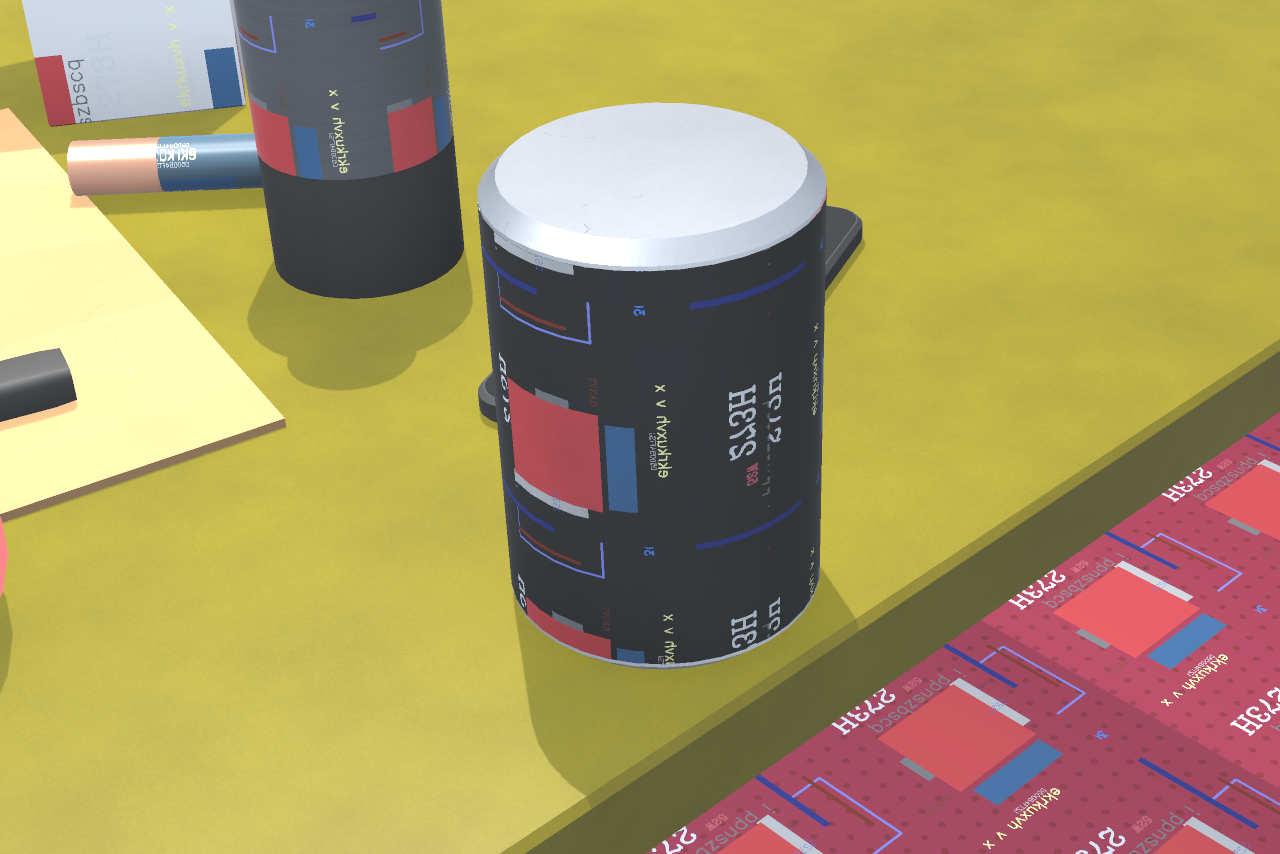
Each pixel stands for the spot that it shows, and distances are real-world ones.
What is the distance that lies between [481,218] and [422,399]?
0.475ft

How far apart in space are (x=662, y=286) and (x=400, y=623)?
0.402 ft

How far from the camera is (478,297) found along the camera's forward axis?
0.591m

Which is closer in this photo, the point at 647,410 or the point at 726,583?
the point at 647,410

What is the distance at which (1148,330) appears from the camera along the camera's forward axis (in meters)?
0.561

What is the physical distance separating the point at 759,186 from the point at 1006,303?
7.72 inches

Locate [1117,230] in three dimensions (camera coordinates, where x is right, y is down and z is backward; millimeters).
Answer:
(150, -62, -613)

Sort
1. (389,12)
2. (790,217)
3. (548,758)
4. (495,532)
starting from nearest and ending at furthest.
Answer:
(790,217), (548,758), (495,532), (389,12)

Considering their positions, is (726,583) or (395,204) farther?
(395,204)

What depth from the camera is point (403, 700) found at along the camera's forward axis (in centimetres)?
43.7

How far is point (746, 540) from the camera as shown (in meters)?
0.424

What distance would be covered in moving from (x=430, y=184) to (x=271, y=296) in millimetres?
61

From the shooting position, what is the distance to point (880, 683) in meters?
0.471

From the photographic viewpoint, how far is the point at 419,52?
563 millimetres

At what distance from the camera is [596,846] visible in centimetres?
41.5

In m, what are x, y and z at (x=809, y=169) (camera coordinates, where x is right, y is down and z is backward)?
(0.035, -0.054, -0.407)

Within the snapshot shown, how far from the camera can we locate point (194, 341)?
22.43 inches
